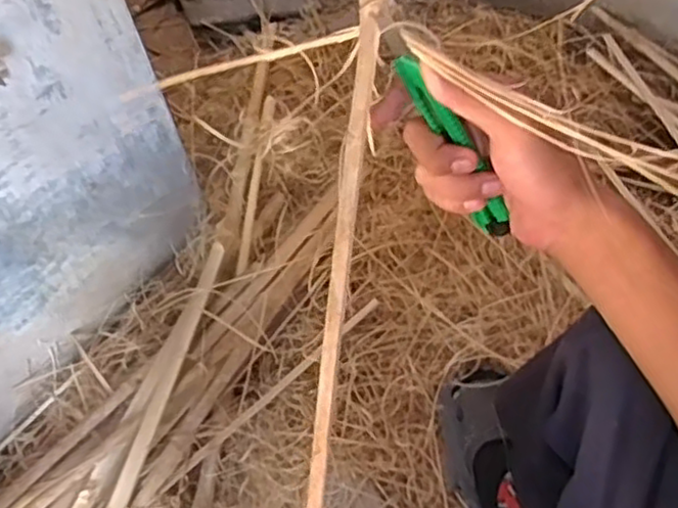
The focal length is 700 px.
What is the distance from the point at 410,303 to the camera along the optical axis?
3.285 ft

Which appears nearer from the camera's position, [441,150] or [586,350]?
[441,150]

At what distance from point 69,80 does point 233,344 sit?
401 mm

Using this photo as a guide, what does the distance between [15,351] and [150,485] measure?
0.853ft

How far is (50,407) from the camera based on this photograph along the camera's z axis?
3.316 ft

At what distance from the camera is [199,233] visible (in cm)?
105.7

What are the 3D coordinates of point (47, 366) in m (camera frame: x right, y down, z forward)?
(-0.420, 0.163, 0.993)

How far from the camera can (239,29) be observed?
4.625 ft

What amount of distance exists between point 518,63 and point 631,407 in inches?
33.32

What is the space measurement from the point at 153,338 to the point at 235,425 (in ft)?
0.695

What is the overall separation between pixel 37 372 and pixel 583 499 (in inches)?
29.99

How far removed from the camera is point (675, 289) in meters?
0.401

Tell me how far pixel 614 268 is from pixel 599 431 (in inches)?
6.38

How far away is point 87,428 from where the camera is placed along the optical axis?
96.8 centimetres

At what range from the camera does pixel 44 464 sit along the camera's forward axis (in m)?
0.950

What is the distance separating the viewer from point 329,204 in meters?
1.086

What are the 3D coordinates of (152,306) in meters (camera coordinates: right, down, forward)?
(-0.290, 0.082, 1.074)

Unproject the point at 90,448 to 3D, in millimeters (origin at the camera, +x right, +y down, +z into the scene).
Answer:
(-344, 269, 954)

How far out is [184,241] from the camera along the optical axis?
3.534 ft
